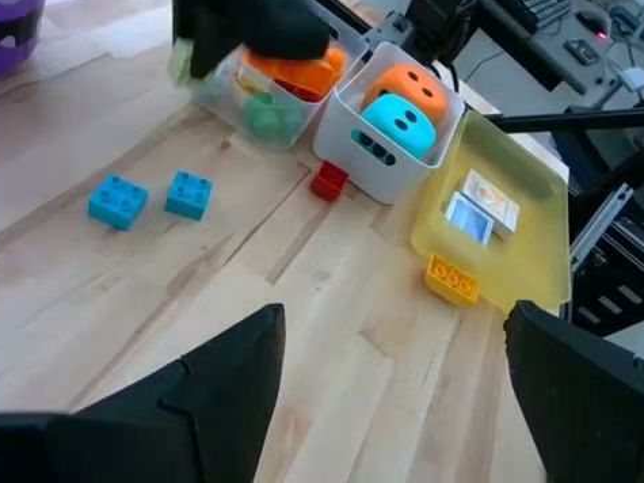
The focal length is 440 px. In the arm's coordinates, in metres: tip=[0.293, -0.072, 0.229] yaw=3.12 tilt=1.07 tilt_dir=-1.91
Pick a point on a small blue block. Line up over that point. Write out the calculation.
Small blue block: pixel (117, 200)
Spot straight below the gripper: (187, 471)
Offset right in the picture: about -0.096 m
Offset up in the picture: about 0.180 m
Picture right, in the arm's axes = (cos(yaw), sin(yaw)) = (cos(3.12), sin(3.12)) = (-1.000, 0.022)
Picture up, in the arm's axes = (-sin(yaw), cos(yaw)) = (-0.022, -1.000)
Move = offset right * picture right + offset up * picture up = -0.096 * (-1.000, 0.022) + 0.180 * (-0.022, -1.000) = (0.092, -0.182) m
Goal = tip + move = (0.293, -0.072) + (0.092, -0.182) = (0.385, -0.254) m
Distance to move = sqrt(0.092^2 + (-0.182)^2) = 0.204 m
Lined up to begin with (within 0.02 m)? 0.204 >= 0.02, so no
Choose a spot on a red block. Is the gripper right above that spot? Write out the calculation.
Red block: pixel (331, 178)
Spot straight below the gripper: (187, 471)
Offset right in the picture: about 0.084 m
Offset up in the picture: about 0.285 m
Picture right, in the arm's axes = (cos(yaw), sin(yaw)) = (cos(3.12), sin(3.12)) = (-1.000, 0.022)
Picture up, in the arm's axes = (-sin(yaw), cos(yaw)) = (-0.022, -1.000)
Move = offset right * picture right + offset up * picture up = 0.084 * (-1.000, 0.022) + 0.285 * (-0.022, -1.000) = (-0.090, -0.283) m
Goal = tip + move = (0.293, -0.072) + (-0.090, -0.283) = (0.203, -0.355) m
Distance to move = sqrt((-0.090)^2 + (-0.283)^2) = 0.297 m
Lined up (within 0.02 m)? 0.297 >= 0.02, so no
